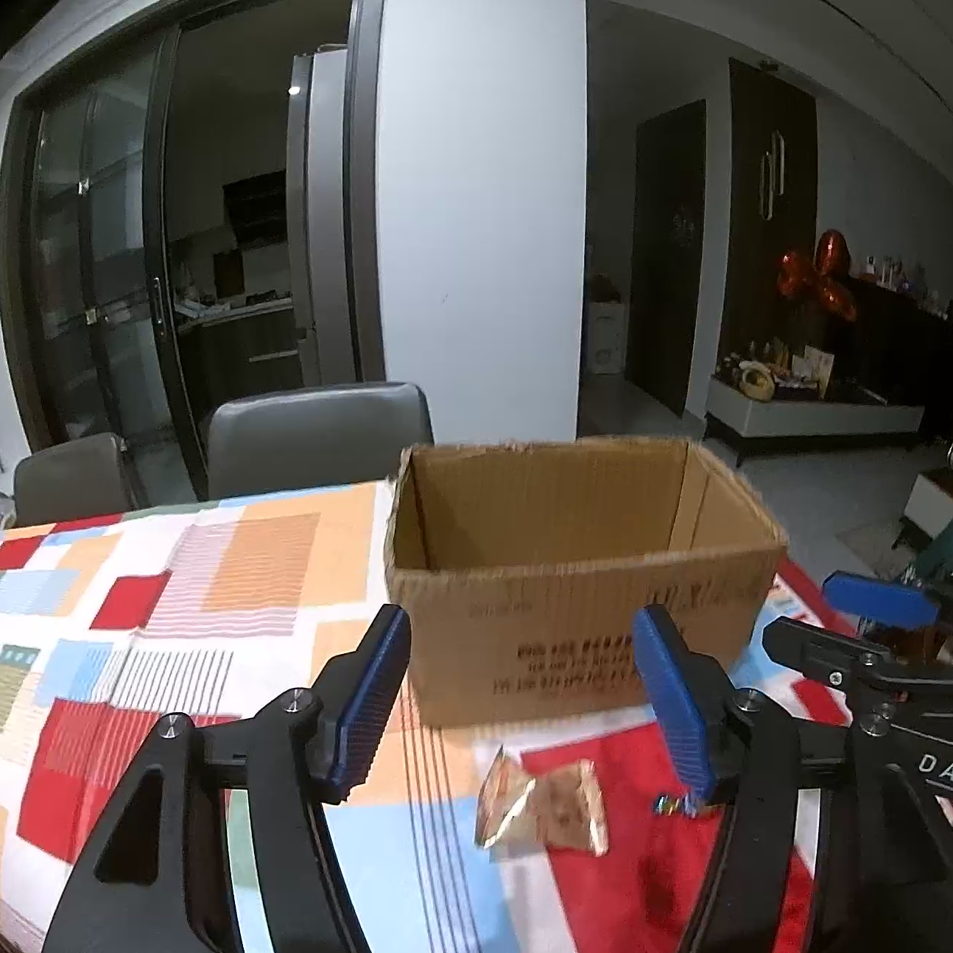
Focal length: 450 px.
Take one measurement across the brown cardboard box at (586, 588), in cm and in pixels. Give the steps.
Actual size ≈ 20.2 cm
Edges: (580, 440), (592, 709)
Apparent size = √((592 - 580)² + (709 - 440)²) = 269 px
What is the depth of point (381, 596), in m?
0.415
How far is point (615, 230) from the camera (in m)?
3.129
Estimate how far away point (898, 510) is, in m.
1.888
